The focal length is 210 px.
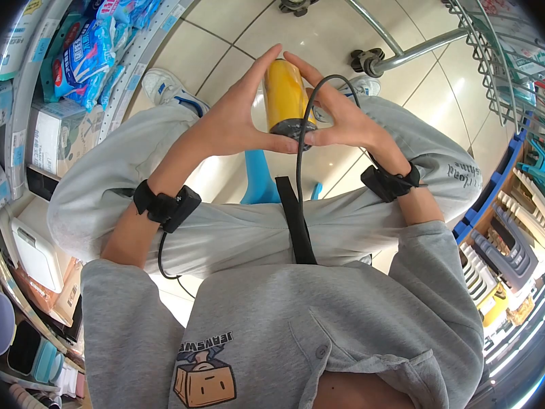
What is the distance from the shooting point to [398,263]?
29.4 cm

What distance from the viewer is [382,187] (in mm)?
315

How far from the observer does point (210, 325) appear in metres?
0.190

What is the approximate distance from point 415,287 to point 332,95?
27.8 cm

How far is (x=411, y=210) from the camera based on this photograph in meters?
0.297

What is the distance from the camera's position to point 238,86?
21.6 cm

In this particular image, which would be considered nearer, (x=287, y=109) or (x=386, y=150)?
(x=287, y=109)

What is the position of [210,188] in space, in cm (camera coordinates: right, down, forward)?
(-22.4, -5.8, 73.6)

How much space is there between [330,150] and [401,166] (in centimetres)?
46.6

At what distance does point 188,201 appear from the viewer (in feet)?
0.897

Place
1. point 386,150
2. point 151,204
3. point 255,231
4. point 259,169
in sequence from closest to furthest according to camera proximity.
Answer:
point 151,204
point 386,150
point 255,231
point 259,169

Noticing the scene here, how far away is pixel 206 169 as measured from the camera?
28.45 inches

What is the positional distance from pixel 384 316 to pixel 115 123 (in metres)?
0.726

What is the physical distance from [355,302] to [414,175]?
201 mm

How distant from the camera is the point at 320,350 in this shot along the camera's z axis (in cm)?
15.3

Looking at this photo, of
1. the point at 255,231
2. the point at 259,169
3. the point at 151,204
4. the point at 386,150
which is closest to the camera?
the point at 151,204

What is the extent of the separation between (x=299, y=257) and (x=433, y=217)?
0.810 ft

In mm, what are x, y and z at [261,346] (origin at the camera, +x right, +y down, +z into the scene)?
(-11, 142, 175)

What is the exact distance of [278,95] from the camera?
230 mm

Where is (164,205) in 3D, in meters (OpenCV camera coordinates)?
(-0.128, 0.001, 0.227)

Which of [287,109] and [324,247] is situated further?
[324,247]

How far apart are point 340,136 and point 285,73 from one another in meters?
0.113
